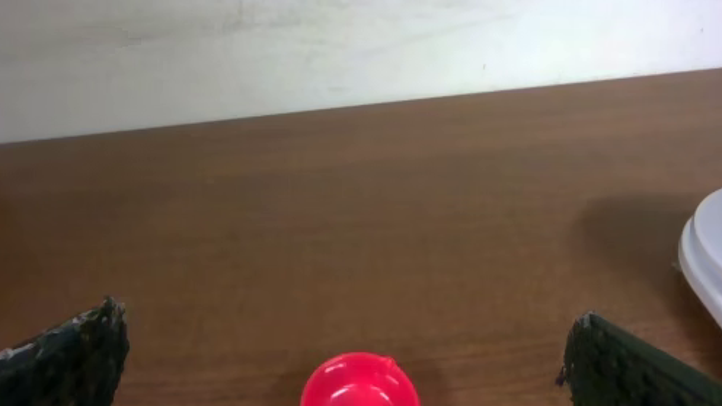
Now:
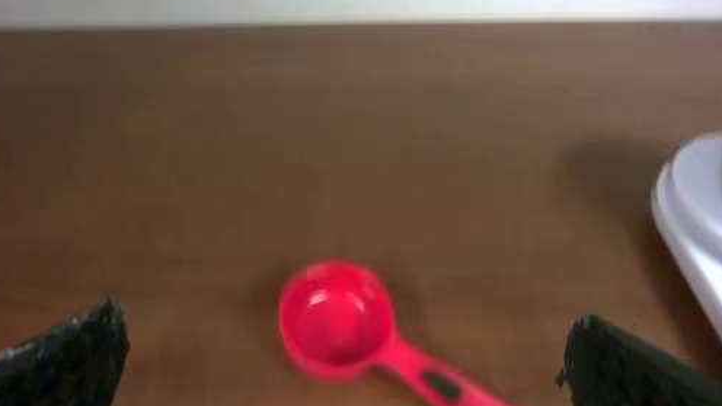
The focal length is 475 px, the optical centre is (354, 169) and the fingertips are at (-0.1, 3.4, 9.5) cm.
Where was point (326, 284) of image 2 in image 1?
[349, 376]
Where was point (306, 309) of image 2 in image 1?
[329, 403]
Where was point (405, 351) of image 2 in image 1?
out of view
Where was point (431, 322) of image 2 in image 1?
out of view
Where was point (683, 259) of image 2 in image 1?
out of view
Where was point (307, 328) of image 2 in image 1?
out of view
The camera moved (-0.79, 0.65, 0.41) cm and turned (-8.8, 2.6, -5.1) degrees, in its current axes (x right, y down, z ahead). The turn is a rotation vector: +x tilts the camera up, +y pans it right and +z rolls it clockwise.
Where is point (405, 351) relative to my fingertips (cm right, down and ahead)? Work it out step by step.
Match in image 1: out of view, so can't triangulate
Depth ≈ 23.1 cm
Right of the camera = (x - centre x) · depth / focal length = (405 - 354) · 23.1 / 475 = 2.5 cm
Down from the camera = (y - centre y) · depth / focal length = (351 - 169) · 23.1 / 475 = 8.9 cm
Offset = (right, down, depth) - fingertips = (2.5, 8.9, 23.1) - (-0.1, 3.4, 9.5) = (2.6, 5.5, 13.6) cm
Between the fingers? no
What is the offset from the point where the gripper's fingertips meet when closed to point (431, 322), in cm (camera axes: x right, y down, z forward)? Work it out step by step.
Match in image 1: out of view, so can't triangulate
Depth ≈ 26.9 cm
Right of the camera = (x - centre x) · depth / focal length = (431 - 354) · 26.9 / 475 = 4.4 cm
Down from the camera = (y - centre y) · depth / focal length = (322 - 169) · 26.9 / 475 = 8.7 cm
Offset = (right, down, depth) - fingertips = (4.4, 8.7, 26.9) - (-0.1, 3.4, 9.5) = (4.5, 5.3, 17.4) cm
Between the fingers? no
